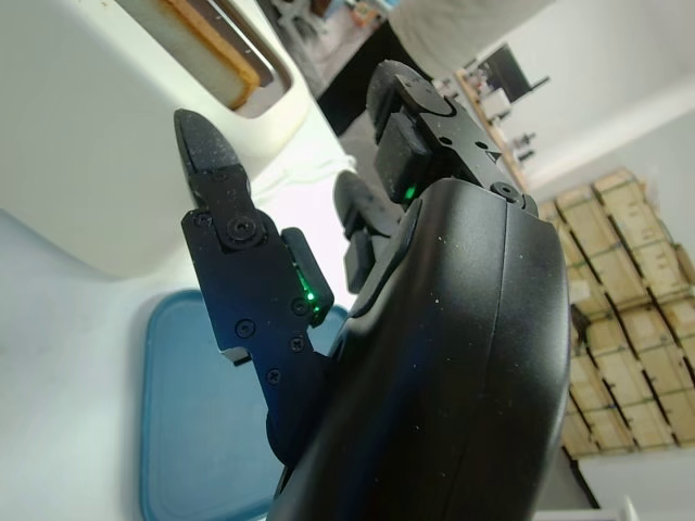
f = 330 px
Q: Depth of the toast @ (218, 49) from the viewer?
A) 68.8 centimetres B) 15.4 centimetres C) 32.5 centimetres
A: B
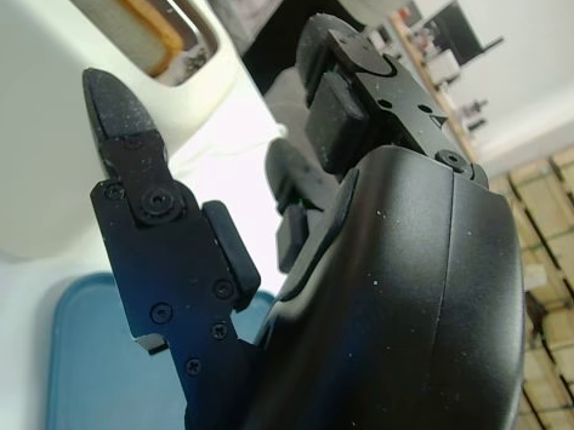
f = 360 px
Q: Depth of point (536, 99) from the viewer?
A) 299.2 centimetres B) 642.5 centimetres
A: A
